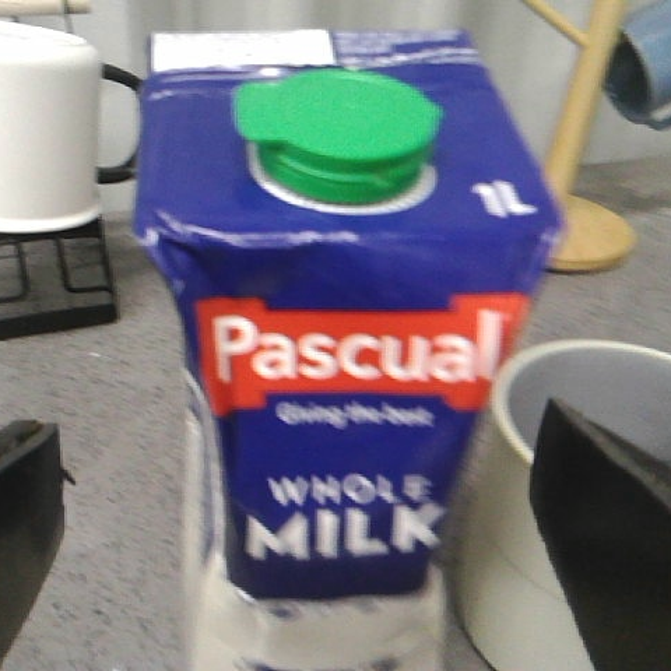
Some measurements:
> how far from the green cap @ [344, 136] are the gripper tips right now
6.2 cm
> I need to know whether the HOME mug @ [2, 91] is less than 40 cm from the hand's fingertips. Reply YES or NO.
YES
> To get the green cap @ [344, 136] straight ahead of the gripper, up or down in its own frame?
up
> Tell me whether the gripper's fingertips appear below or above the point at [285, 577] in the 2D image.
above
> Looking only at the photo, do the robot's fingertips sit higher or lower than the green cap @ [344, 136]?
lower
